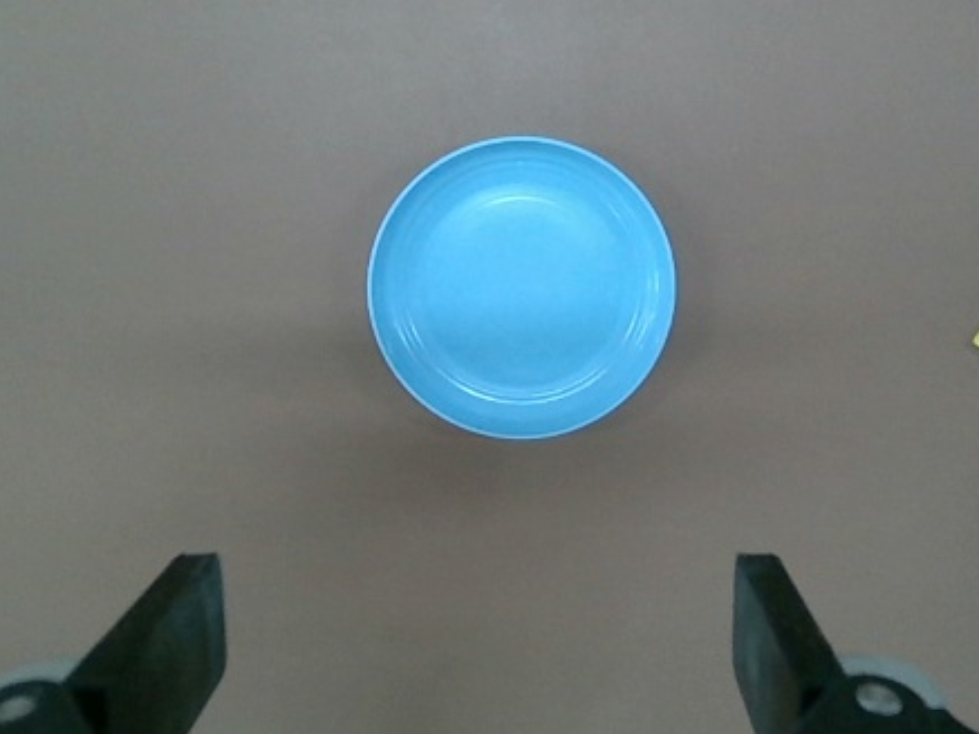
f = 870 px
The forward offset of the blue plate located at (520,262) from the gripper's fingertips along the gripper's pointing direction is 41.5 centimeters.
